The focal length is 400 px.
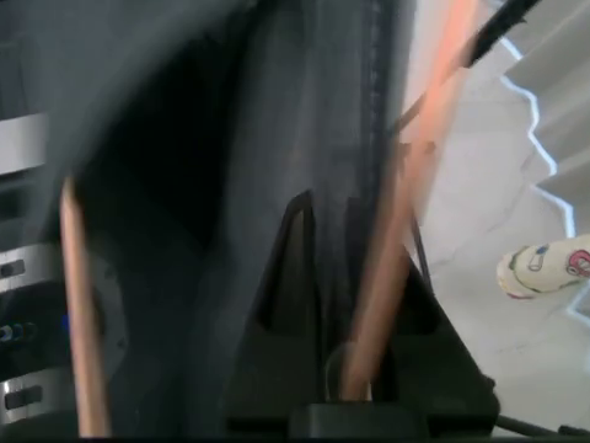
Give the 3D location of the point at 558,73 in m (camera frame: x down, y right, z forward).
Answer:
(-0.483, 0.859, 1.264)

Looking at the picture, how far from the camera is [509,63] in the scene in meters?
1.403

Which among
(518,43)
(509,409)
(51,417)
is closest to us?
(51,417)

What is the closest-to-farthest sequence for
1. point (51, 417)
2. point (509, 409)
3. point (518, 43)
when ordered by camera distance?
point (51, 417), point (509, 409), point (518, 43)

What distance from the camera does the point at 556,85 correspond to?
4.231ft

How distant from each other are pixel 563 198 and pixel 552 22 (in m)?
0.569

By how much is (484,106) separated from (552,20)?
324 mm

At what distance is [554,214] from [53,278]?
1.426 m

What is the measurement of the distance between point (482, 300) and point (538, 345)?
0.217m

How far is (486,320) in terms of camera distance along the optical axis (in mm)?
1146

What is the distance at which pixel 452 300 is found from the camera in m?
1.141

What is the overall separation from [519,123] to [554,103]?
0.118 m

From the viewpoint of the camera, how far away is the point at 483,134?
1314mm

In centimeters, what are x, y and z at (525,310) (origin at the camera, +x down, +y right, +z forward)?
(26.9, 69.5, 117.6)

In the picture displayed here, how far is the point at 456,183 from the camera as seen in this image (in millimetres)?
1244

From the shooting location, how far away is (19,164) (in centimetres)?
34.2

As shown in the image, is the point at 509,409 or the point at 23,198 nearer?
the point at 23,198

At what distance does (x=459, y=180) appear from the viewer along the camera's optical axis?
1250 millimetres

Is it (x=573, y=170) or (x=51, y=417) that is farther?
(x=573, y=170)

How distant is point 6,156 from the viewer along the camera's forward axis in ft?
1.123

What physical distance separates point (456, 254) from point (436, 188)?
208 millimetres

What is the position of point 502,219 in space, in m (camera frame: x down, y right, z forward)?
(-0.006, 0.657, 1.243)

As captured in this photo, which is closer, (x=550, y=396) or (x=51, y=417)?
(x=51, y=417)
